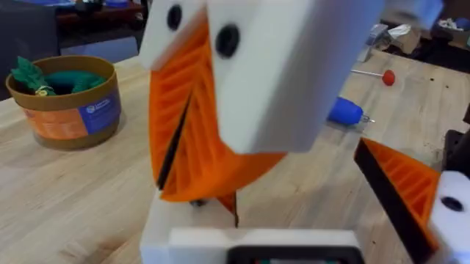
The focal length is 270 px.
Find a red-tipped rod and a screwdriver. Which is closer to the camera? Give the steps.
Red-tipped rod: at (387, 76), depth: about 65.9 cm
Screwdriver: at (346, 114), depth: about 48.4 cm
Compare the depths: 48.4 < 65.9
Answer: screwdriver
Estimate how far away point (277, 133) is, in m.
0.091
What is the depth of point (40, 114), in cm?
35.2
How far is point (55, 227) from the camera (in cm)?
30.3
